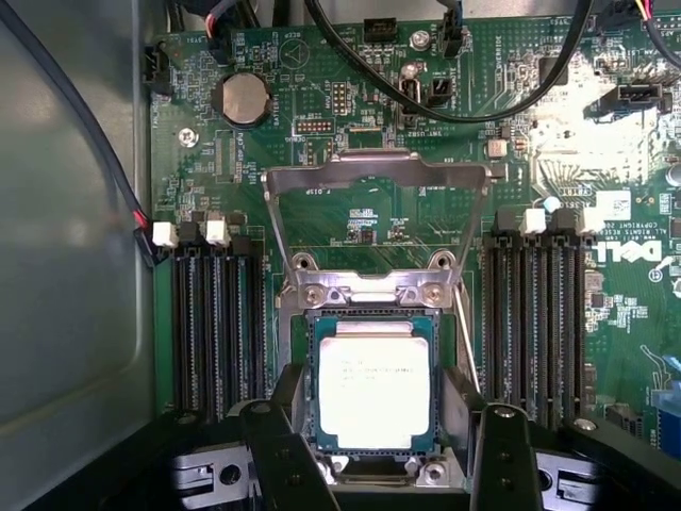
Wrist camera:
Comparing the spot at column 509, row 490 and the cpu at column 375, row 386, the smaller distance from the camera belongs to the spot at column 509, row 490.
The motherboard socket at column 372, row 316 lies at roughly 16.4 cm from the camera.
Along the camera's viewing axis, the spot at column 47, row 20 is 11.9 cm out.
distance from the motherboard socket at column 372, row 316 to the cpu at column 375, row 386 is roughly 2.7 cm
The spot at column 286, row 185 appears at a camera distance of 11.7 cm.
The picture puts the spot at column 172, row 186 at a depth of 17.3 cm.
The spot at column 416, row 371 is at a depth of 16.0 cm.
